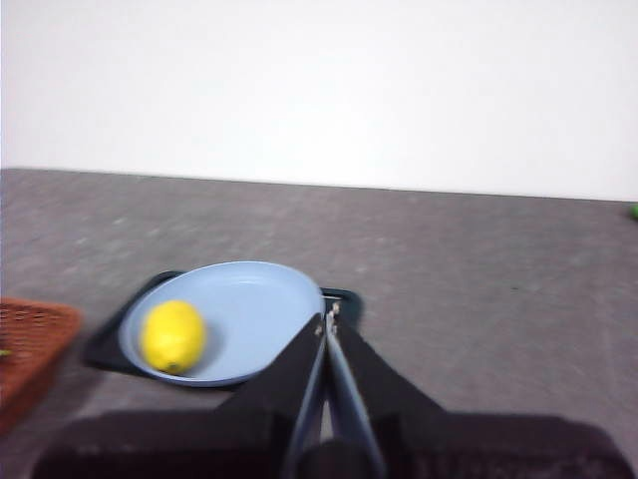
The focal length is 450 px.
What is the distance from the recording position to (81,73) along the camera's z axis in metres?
0.852

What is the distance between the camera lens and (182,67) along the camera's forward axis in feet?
2.646

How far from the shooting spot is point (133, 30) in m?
0.796

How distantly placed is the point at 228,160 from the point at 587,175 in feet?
2.081

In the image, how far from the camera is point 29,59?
86.1cm

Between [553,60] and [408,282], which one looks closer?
[408,282]

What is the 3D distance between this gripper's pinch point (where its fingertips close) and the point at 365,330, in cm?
36.9

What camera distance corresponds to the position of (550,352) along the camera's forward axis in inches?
17.54

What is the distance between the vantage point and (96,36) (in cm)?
81.4

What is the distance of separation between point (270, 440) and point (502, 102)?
76.3 cm

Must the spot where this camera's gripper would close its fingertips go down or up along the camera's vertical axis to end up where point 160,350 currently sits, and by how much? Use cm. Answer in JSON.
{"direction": "down", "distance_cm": 6.8}

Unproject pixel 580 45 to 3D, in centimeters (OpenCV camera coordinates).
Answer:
(37.2, -28.3, 66.2)

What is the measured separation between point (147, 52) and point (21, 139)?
0.370 meters

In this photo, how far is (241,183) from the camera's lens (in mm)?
864

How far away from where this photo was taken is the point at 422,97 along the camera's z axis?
0.744m

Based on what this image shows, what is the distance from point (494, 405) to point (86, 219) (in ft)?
2.186

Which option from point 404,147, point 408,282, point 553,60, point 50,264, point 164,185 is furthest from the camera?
point 164,185

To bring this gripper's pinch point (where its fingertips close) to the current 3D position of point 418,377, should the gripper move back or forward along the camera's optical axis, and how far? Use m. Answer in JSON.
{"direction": "forward", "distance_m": 0.300}

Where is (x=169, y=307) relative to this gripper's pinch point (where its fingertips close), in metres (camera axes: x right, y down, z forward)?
(-0.148, 0.036, 0.300)

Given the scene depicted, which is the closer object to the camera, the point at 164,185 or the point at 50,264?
the point at 50,264

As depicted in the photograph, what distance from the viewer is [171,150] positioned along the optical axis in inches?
34.87

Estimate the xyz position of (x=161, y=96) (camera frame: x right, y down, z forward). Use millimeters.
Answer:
(-307, -264, 840)

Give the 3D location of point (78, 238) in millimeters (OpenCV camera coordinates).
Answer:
(-377, 0, 685)

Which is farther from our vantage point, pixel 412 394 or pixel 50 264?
pixel 50 264

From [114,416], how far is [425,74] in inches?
29.57

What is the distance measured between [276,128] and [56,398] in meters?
0.560

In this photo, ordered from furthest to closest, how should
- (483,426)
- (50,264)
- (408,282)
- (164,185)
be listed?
1. (164,185)
2. (50,264)
3. (408,282)
4. (483,426)
